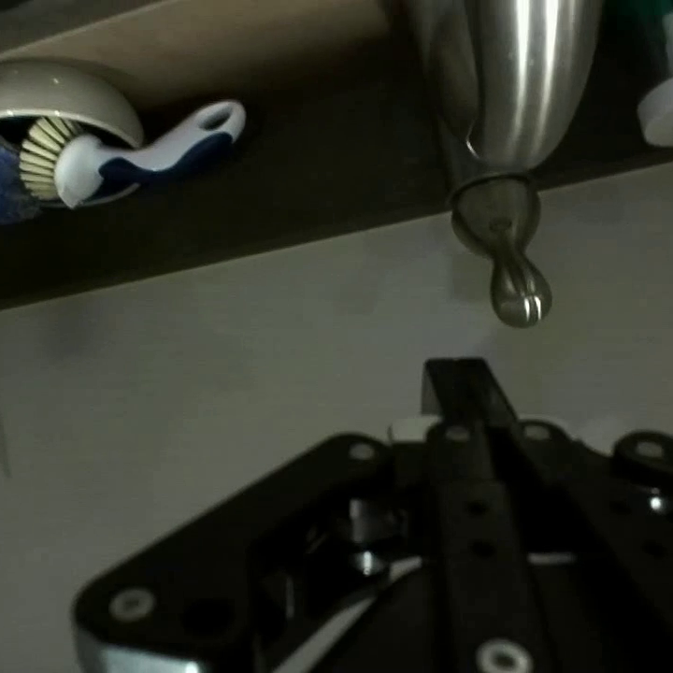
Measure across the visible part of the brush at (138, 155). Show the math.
Physical size ≈ 13.9 cm
Edges: (19, 166), (229, 147)
Size in the image = sqrt((229 - 19)^2 + (166 - 147)^2) = 211 px
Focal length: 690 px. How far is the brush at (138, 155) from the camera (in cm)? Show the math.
Distance = focal length * physical size / size in the image = 690 * 13.9 / 211 = 45.5 cm
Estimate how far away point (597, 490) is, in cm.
10.1
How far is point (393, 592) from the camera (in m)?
0.091
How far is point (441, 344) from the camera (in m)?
0.502
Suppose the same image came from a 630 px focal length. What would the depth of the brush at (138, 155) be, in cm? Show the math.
Distance = focal length * physical size / size in the image = 630 * 13.9 / 211 = 41.5 cm
